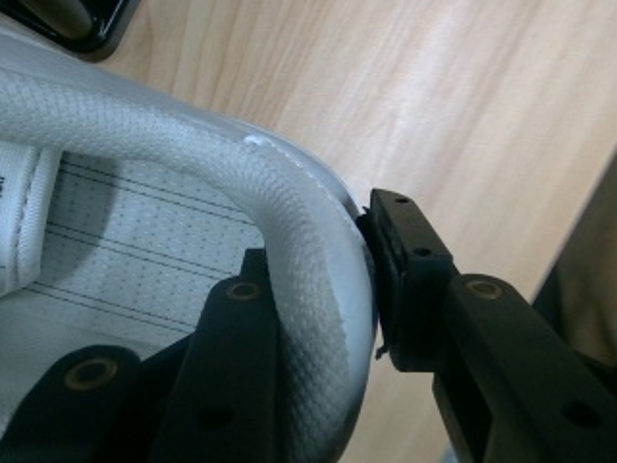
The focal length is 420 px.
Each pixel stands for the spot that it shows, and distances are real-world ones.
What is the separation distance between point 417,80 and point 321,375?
0.585 ft

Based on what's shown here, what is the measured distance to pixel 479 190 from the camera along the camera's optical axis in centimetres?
22.3

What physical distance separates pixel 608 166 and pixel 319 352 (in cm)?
25.6

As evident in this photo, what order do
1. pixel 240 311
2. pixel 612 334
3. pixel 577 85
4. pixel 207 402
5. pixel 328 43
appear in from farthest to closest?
pixel 612 334 > pixel 577 85 > pixel 328 43 > pixel 240 311 > pixel 207 402

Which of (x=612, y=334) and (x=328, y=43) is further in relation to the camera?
(x=612, y=334)

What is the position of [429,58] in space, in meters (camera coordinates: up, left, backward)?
(0.086, -0.060, -0.208)

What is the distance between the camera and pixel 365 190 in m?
0.212

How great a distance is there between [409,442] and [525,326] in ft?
0.673

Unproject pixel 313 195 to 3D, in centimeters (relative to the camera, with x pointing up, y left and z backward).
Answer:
(0.8, -0.1, -9.0)

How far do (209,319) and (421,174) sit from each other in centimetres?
16.9

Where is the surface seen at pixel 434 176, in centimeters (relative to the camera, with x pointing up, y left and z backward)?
(2.9, -6.6, -21.8)

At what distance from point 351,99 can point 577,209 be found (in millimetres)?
146

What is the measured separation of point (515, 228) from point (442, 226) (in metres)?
0.045

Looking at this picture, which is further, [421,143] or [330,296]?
[421,143]

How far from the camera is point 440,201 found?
0.220 metres

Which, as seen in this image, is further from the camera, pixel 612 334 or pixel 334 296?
pixel 612 334

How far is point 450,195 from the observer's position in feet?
0.725

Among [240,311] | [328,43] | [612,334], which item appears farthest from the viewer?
[612,334]

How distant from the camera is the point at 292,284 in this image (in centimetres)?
7.7

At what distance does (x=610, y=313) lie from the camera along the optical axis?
255mm

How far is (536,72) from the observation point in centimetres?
22.0

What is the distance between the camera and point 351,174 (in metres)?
0.209

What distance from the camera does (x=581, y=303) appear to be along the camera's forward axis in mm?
276
